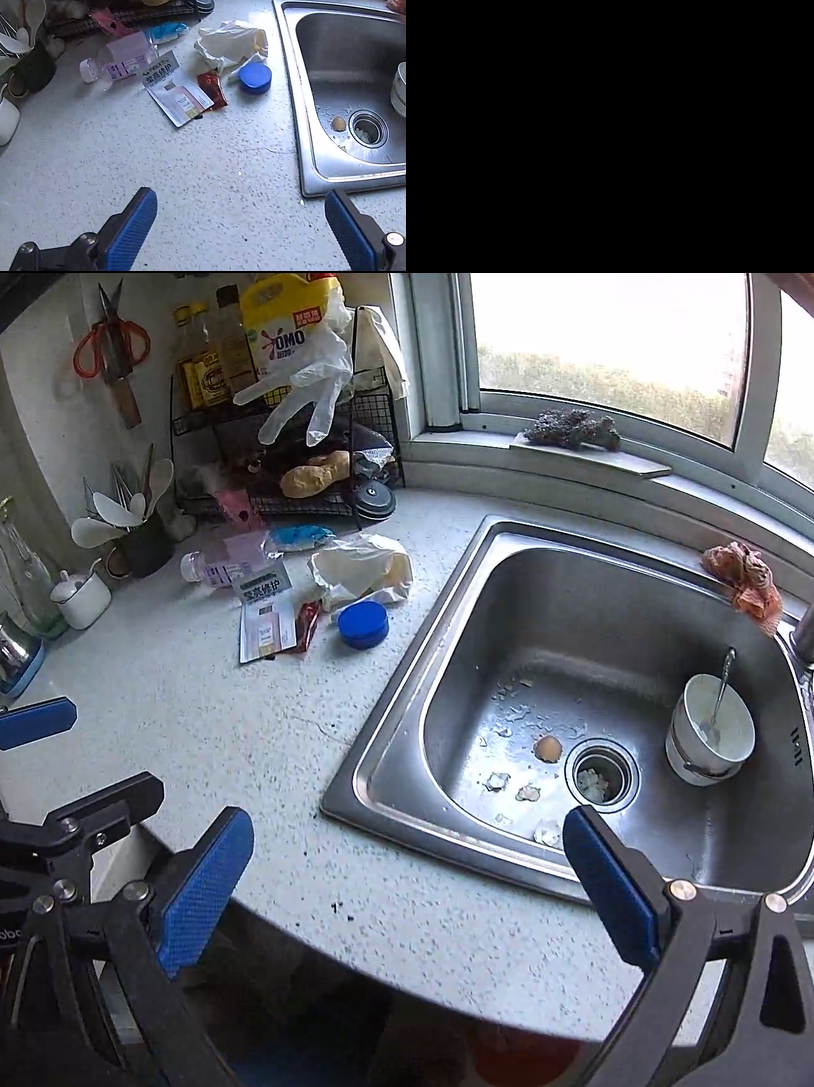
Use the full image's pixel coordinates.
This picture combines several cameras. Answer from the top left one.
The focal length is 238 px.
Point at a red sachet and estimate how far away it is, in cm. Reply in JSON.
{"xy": [212, 89], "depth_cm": 31.6}
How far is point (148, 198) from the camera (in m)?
0.10
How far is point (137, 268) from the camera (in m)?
0.20
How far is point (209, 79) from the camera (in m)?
0.32
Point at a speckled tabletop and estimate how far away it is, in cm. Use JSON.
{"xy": [157, 173], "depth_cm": 26.2}
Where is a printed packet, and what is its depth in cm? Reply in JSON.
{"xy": [177, 91], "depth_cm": 32.4}
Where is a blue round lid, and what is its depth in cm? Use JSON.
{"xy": [255, 79], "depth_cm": 30.8}
